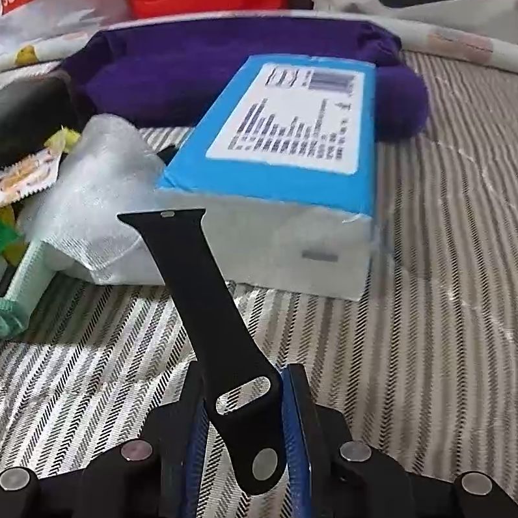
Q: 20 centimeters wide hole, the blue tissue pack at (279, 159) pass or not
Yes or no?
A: yes
